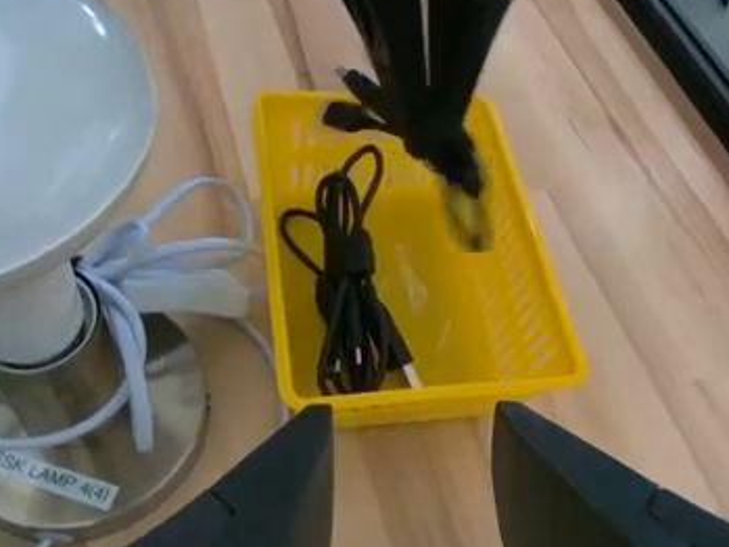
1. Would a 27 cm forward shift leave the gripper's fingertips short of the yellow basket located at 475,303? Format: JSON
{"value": false}
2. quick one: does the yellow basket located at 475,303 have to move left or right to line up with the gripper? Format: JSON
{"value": "left"}
